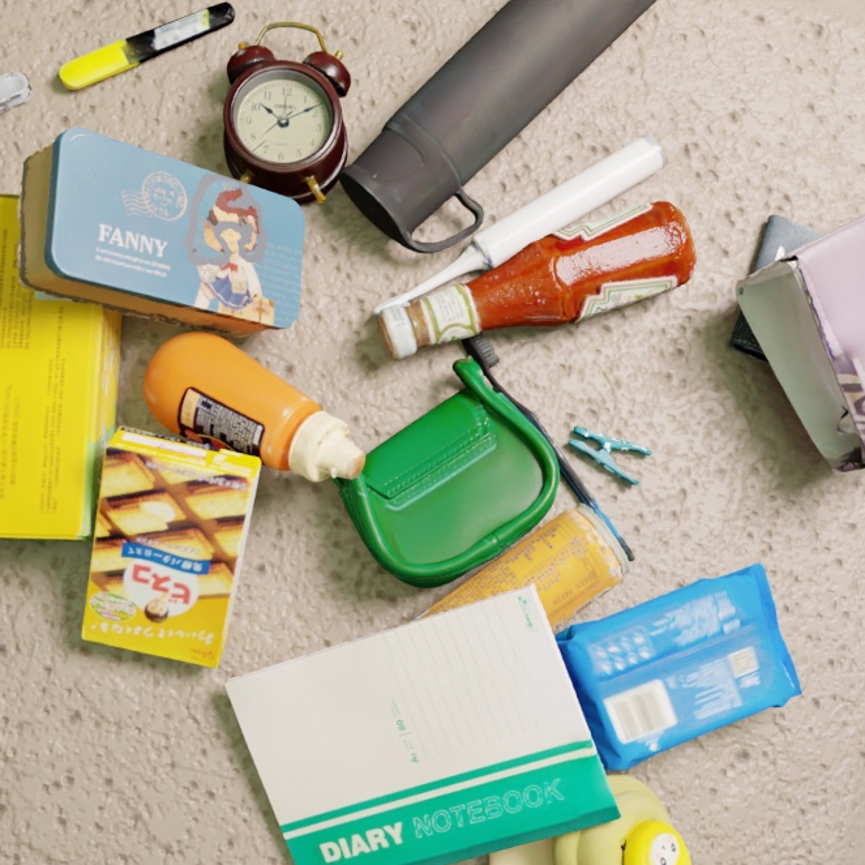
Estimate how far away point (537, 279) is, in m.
0.742
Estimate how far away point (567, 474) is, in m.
0.781
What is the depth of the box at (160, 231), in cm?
70.9
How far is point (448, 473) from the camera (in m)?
0.719
